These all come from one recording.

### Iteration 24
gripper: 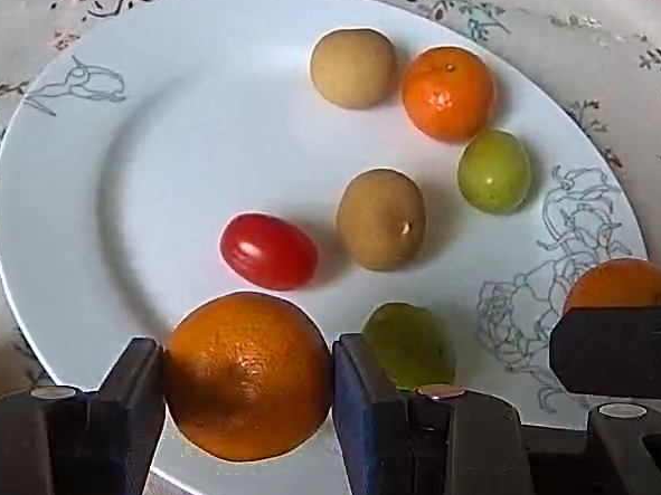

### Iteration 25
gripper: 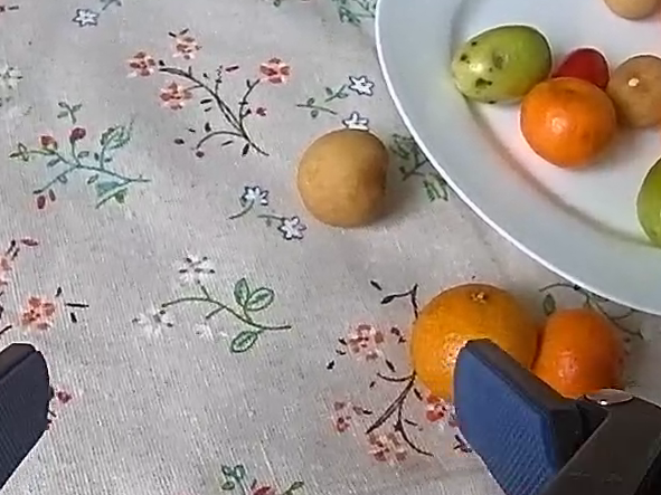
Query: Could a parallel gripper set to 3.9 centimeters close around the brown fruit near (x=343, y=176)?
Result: yes
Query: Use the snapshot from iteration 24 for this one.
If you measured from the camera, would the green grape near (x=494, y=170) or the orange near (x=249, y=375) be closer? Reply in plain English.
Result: the orange
